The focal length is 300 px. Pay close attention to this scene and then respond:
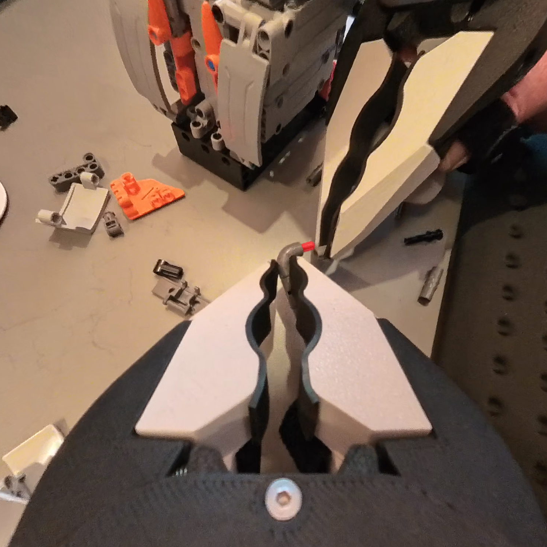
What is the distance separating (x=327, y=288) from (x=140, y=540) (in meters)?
0.084

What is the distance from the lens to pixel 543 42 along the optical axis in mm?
104

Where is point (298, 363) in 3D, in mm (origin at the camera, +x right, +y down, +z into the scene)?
(15, 51, 163)

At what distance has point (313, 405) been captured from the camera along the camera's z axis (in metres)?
0.067

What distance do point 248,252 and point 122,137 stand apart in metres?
0.130

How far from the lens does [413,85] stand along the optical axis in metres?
0.127

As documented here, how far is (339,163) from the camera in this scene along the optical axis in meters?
0.150

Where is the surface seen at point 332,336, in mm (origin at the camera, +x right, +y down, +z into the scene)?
(18, 19, 86)

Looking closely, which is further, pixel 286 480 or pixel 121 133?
pixel 121 133

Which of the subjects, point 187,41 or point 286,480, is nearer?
point 286,480

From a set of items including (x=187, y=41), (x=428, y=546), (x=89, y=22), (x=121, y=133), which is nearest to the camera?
(x=428, y=546)

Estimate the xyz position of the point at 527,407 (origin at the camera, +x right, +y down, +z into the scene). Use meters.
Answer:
(0.125, 0.066, 0.136)

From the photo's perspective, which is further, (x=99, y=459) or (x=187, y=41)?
(x=187, y=41)

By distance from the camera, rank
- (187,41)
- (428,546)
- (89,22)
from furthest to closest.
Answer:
(89,22) > (187,41) > (428,546)

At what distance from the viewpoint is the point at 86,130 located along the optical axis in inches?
9.01

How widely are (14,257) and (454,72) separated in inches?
9.59

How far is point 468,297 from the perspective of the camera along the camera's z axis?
6.51 inches

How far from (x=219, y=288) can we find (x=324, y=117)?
161 mm

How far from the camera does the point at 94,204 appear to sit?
0.200 meters

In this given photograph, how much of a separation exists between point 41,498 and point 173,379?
30 mm

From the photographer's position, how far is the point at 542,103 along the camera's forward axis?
0.427 ft

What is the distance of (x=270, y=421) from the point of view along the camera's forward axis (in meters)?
0.151

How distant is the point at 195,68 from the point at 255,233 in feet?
0.312
